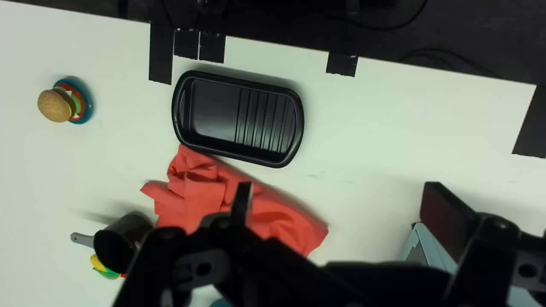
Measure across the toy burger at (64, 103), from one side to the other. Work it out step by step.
Real size ≈ 9.2 cm
Edge pixels: (63, 122), (67, 79)
Size in the image = √((67 - 63)² + (122 - 79)²) = 43 px
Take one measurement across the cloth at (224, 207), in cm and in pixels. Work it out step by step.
Real size ≈ 37.9 cm
Edge pixels: (158, 181), (320, 245)
Size in the image = √((320 - 158)² + (245 - 181)²) = 174 px
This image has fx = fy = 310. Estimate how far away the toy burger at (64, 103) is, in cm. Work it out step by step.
Depth = focal length × real size / size in the image = 310 × 9.2 / 43 = 66.3 cm
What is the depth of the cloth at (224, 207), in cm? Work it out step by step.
Depth = focal length × real size / size in the image = 310 × 37.9 / 174 = 67.5 cm
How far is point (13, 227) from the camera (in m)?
0.865
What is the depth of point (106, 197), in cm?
75.5
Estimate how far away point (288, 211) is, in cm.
62.0
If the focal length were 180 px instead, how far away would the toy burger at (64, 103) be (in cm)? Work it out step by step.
Depth = focal length × real size / size in the image = 180 × 9.2 / 43 = 38.5 cm
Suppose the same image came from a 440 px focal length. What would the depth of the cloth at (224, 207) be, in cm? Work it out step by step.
Depth = focal length × real size / size in the image = 440 × 37.9 / 174 = 95.8 cm
